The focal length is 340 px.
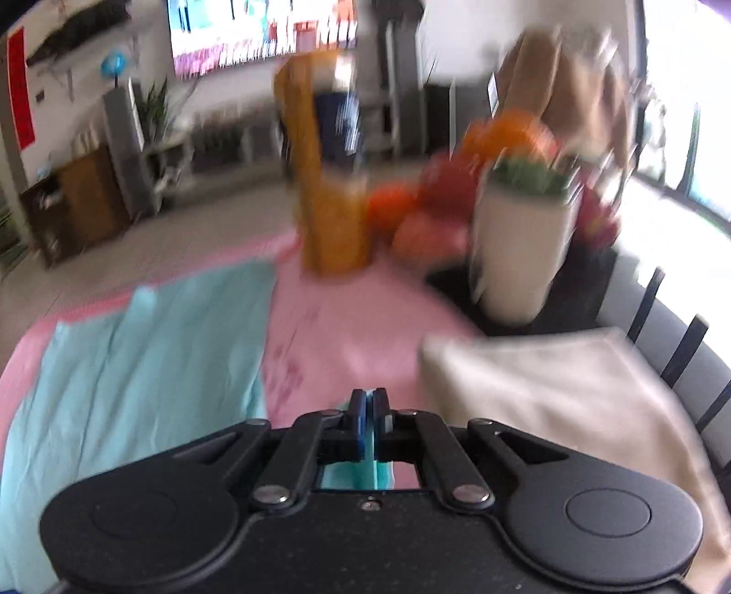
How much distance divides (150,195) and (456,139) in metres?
1.897

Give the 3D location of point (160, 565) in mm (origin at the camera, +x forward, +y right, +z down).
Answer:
(34, -32, 36)

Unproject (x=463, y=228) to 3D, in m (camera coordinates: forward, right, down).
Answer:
(0.364, 0.100, -0.102)

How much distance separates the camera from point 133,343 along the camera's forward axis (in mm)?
345

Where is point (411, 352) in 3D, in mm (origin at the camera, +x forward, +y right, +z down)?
(311, 34, 28)

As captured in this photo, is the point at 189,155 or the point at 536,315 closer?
the point at 536,315

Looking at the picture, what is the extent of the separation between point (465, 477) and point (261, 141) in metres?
2.078

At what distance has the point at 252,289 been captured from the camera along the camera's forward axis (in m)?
0.399

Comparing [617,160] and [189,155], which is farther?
[189,155]

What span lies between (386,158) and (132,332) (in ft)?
6.594

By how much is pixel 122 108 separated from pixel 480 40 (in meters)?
2.371

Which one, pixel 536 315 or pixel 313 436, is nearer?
pixel 313 436

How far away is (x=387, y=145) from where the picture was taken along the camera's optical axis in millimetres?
1962

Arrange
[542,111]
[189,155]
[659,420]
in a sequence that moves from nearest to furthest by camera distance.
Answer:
[659,420]
[542,111]
[189,155]

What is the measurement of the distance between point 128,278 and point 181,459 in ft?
5.344

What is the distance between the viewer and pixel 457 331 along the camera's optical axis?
32.6 centimetres

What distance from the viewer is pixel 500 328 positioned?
0.326m

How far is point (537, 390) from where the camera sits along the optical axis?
23.1 centimetres

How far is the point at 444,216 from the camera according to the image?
382 millimetres

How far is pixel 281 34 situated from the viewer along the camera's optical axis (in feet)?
4.634

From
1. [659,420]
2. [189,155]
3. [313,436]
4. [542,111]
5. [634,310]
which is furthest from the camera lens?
[189,155]

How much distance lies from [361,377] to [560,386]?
0.165 m

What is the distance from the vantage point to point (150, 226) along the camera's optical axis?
169.1 cm
